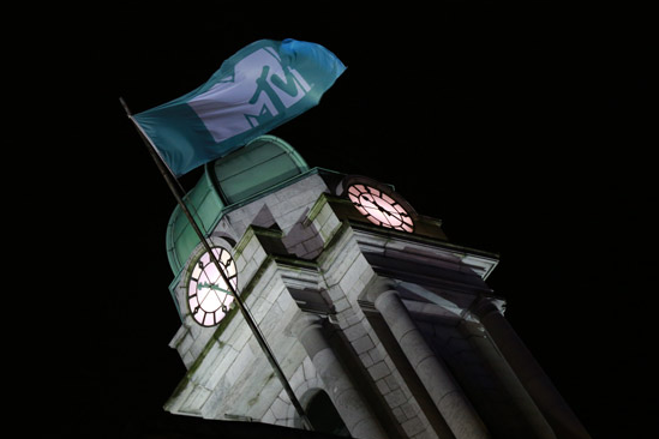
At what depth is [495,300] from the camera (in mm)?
30552

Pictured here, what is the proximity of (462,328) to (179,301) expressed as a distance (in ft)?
31.5

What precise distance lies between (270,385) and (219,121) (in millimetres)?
8543

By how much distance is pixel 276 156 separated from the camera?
34.6 meters

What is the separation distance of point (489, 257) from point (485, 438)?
933 centimetres

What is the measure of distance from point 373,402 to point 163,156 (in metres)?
8.26

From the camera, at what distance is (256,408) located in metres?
30.0

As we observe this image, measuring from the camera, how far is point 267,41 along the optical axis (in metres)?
27.1

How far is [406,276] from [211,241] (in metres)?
6.91

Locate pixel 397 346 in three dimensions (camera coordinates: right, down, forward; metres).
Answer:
(1.83, 3.39, 26.71)

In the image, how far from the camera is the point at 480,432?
938 inches

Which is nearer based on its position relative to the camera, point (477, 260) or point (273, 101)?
point (273, 101)

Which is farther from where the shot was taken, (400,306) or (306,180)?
(306,180)

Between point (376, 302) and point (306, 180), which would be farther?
point (306, 180)

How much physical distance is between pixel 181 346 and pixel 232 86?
1034 cm

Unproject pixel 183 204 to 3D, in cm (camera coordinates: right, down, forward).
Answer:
(-369, -38, 2520)

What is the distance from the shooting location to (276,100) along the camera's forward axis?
2679cm

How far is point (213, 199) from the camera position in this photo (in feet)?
110

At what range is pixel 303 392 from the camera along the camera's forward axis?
29.0m

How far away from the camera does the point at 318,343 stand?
27.0 meters

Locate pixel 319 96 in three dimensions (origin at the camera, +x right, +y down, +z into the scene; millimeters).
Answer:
(-264, -3386, 27522)
